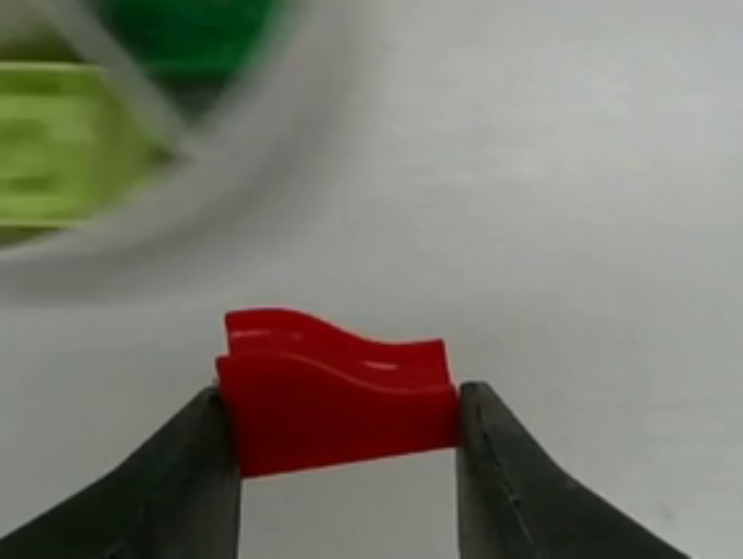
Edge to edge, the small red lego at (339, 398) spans 0.8 in.
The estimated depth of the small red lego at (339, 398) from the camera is 5.5 in.
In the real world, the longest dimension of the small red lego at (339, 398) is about 1.3 in.
